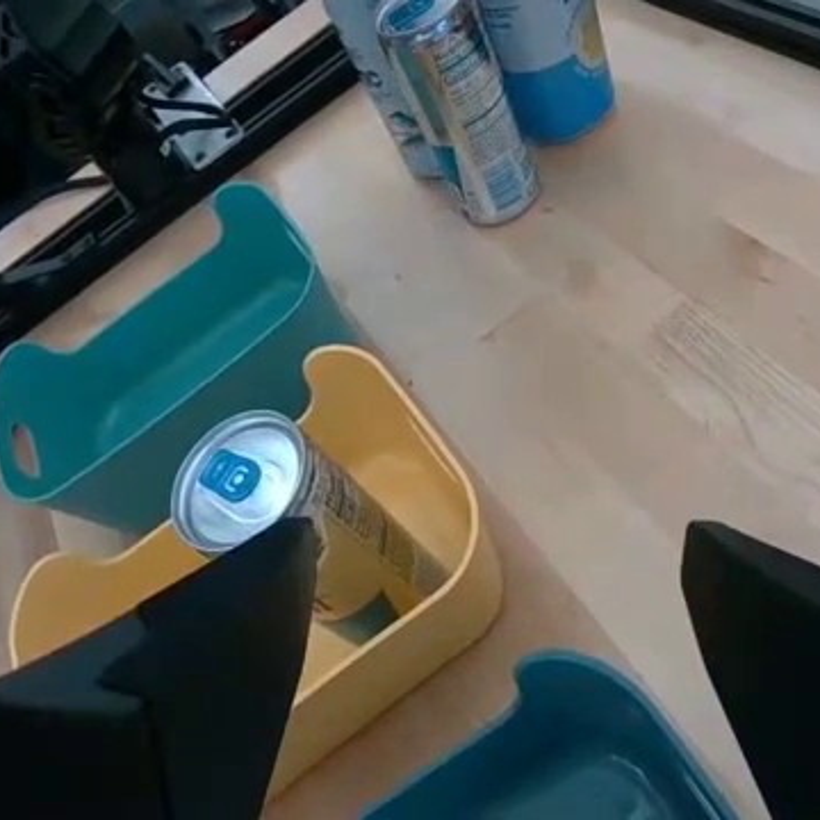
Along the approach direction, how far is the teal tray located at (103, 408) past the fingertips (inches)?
14.5
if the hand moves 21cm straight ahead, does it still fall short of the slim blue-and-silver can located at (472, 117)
yes
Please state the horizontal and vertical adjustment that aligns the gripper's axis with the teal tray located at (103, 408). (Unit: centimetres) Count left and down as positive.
[23.1, 11.4]
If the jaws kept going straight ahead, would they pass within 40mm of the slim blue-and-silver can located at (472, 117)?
no
